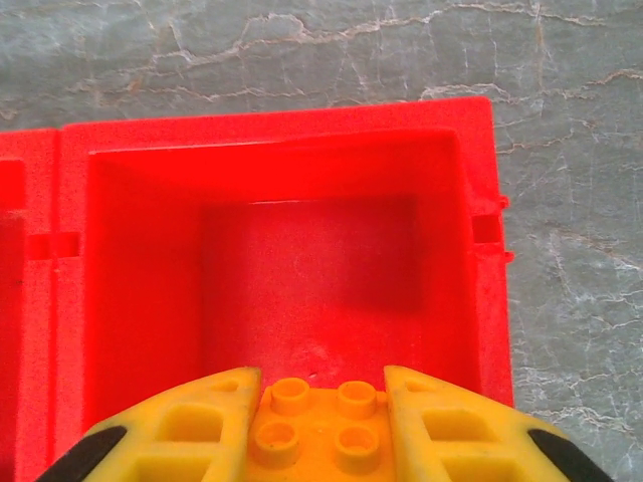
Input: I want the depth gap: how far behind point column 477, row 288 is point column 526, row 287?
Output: 7.2 cm farther.
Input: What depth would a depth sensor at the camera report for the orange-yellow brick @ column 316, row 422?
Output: Around 7.7 cm.
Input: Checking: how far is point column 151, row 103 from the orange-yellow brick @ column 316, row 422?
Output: I get 17.8 cm.
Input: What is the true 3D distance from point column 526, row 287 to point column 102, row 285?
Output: Close to 16.2 cm.
